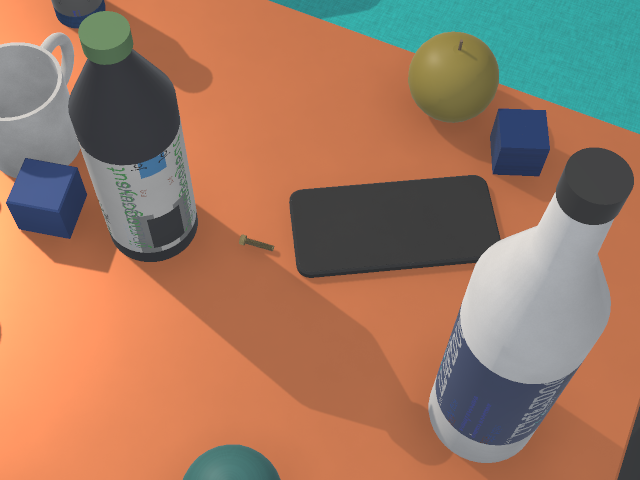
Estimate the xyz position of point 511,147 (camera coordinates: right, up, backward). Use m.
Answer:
(0.150, 0.072, -0.740)

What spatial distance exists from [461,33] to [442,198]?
0.136 m

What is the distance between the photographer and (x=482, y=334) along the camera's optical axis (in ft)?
1.662

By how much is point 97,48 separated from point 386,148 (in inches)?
11.94

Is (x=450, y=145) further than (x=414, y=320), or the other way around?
(x=450, y=145)

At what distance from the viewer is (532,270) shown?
0.466 metres

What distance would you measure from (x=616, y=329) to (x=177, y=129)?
355 mm

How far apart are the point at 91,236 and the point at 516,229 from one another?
1.095 ft

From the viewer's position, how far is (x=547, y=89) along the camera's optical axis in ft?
5.514

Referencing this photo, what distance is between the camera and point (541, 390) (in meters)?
0.533

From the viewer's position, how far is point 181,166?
0.654 m

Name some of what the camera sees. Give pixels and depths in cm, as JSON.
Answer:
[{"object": "cube", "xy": [519, 142], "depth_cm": 74.2}, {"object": "mug", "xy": [29, 91], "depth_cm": 77.7}]

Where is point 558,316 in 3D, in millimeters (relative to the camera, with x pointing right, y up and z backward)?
(120, -38, -474)

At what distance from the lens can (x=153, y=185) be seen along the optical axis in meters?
0.639

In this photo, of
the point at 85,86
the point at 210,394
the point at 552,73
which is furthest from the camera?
the point at 552,73

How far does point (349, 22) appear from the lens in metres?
1.749

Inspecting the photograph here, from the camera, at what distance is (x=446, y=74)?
744 mm

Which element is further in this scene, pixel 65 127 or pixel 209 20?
pixel 209 20
